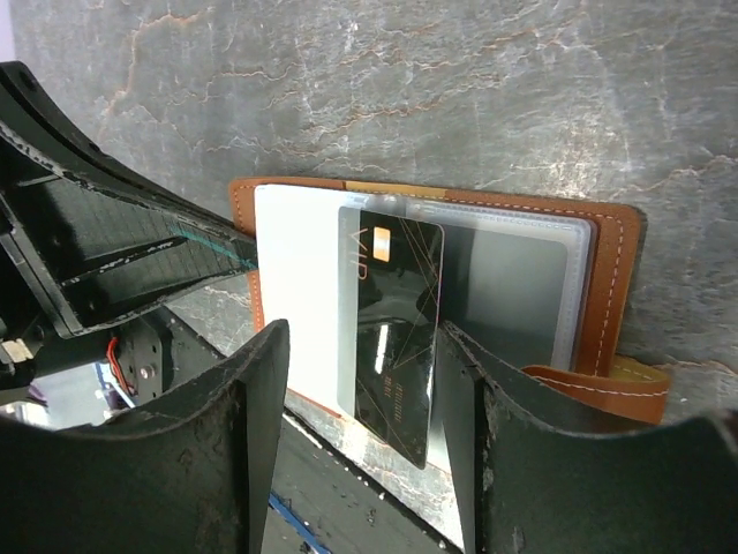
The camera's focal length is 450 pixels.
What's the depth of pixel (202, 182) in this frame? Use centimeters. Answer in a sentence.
I'd estimate 25.6 cm.
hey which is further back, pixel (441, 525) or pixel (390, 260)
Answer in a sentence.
Pixel (441, 525) is further.
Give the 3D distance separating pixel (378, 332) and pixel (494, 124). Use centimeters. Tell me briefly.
8.0 cm or so.
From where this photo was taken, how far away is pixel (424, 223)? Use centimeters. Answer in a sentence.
That's 14.0 cm.
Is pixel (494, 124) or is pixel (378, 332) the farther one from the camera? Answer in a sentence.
My answer is pixel (378, 332).
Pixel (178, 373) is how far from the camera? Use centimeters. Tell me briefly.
About 31.9 cm.
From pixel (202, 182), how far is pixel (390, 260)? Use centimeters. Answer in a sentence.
I'd say 15.3 cm.
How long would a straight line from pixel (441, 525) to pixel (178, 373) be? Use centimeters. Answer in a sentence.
It's about 21.6 cm.
